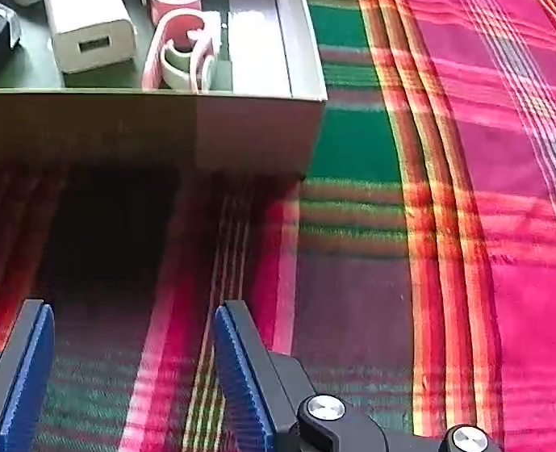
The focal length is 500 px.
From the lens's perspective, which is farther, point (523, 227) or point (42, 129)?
point (523, 227)

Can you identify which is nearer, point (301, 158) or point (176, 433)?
point (176, 433)

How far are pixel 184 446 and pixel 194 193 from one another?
0.258 ft

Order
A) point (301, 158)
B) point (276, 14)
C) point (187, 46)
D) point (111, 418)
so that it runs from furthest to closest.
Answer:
point (276, 14), point (187, 46), point (301, 158), point (111, 418)

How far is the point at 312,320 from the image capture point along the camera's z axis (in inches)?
5.48

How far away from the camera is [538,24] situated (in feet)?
0.859

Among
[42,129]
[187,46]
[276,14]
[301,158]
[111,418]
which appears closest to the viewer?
[111,418]

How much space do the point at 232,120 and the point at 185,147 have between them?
19 mm

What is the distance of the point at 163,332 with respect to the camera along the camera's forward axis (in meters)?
0.131

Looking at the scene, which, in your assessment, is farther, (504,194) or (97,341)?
(504,194)

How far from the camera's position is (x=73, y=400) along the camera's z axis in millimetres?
116

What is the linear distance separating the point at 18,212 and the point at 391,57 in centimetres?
16.8

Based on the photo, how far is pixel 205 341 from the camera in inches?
5.16

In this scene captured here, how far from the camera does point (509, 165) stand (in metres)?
0.185

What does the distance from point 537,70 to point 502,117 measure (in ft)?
0.196

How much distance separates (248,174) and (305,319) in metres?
0.052

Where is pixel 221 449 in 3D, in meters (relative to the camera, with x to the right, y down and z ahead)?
(-0.011, 0.056, 0.116)

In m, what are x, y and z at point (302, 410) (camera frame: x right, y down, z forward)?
(0.006, 0.032, 0.084)

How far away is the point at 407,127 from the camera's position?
7.36 inches

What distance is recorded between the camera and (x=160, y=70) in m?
0.170

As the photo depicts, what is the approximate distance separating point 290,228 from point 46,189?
0.080m

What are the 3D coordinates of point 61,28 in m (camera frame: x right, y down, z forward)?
(-0.079, -0.075, 0.164)

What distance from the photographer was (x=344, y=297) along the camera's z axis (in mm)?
144
